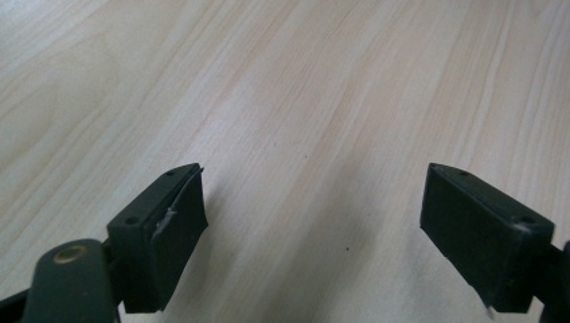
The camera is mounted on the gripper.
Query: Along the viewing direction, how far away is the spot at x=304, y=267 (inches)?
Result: ~4.4 inches.
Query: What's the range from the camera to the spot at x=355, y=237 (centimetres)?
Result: ~11.8 centimetres.
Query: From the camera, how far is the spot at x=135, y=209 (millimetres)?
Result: ~67 millimetres.
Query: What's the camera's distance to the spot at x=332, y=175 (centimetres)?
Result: ~12.4 centimetres.
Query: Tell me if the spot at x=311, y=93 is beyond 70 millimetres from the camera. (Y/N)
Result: Y.
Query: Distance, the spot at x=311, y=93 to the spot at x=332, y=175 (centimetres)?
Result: ~4.0 centimetres.
